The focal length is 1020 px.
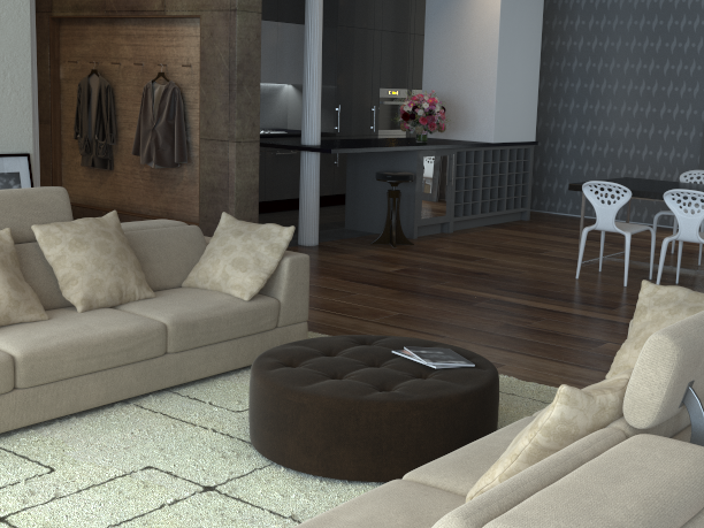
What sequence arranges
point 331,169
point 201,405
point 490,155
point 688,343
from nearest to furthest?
point 688,343 → point 201,405 → point 490,155 → point 331,169

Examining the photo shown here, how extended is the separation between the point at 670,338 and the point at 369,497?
953 mm

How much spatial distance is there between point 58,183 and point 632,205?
6512 mm

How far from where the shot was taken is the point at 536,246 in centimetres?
999

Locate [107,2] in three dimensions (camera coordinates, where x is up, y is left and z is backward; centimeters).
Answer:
(223, 208, -888)

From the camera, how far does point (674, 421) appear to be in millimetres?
2772

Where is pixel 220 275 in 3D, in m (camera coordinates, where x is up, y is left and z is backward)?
(-0.06, 0.69, -5.45)

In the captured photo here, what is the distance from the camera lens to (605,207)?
26.6 ft

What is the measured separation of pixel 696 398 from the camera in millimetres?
2583

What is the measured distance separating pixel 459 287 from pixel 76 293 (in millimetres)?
3601

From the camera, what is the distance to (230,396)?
4930mm

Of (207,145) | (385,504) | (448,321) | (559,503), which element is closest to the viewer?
(559,503)

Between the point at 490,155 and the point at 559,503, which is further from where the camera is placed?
the point at 490,155

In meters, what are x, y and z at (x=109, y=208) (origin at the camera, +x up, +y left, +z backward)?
(0.50, 2.17, -9.34)

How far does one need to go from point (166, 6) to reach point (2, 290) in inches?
174

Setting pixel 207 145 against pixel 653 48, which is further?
pixel 653 48

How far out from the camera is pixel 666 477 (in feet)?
7.22

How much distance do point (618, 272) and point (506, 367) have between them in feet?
11.3

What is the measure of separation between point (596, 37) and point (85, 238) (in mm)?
8592

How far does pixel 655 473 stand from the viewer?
2.22 metres

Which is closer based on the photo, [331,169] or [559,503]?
[559,503]

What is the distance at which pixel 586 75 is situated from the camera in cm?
1222

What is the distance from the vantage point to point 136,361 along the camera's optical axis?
4776 millimetres
